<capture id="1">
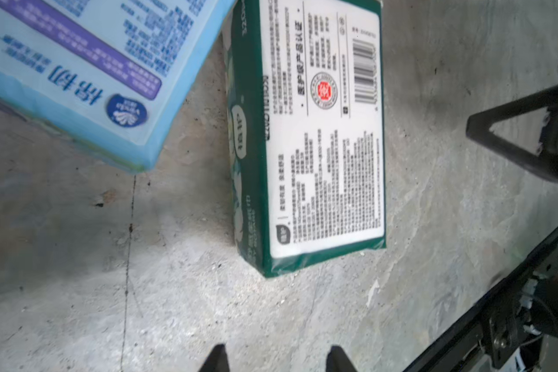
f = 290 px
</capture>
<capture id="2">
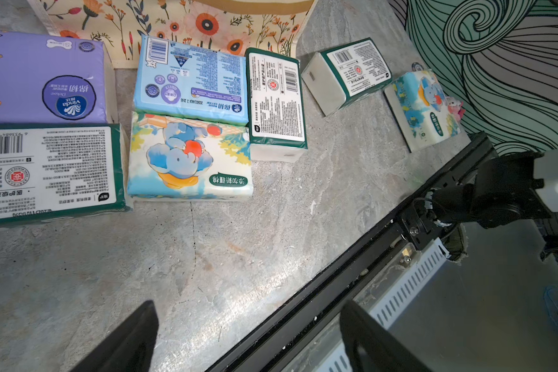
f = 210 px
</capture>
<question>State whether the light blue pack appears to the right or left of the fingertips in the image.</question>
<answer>Left</answer>
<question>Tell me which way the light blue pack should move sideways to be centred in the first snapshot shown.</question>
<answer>Right</answer>
